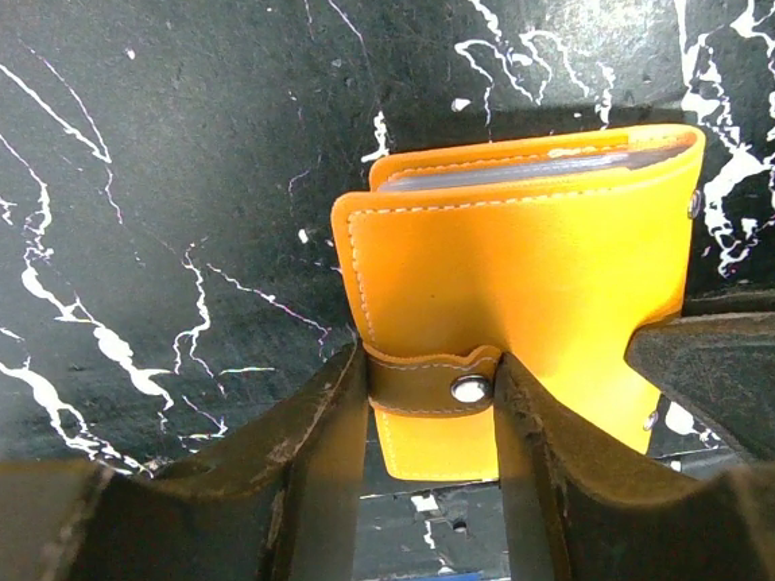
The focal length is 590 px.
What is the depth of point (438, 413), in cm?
15.2
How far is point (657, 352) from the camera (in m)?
0.141
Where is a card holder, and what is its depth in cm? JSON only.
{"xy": [511, 240], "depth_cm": 12.6}
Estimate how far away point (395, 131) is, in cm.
12.8
